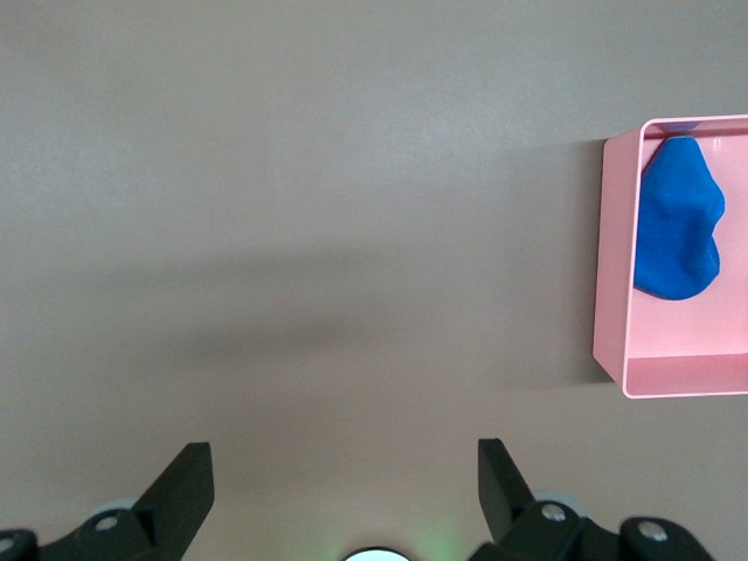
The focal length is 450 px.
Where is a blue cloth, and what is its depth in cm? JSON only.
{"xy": [681, 201], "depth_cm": 53.0}
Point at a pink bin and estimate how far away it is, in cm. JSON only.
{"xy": [660, 347], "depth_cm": 62.8}
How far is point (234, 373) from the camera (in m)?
0.65
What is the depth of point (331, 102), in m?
0.57
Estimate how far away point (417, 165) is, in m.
0.58
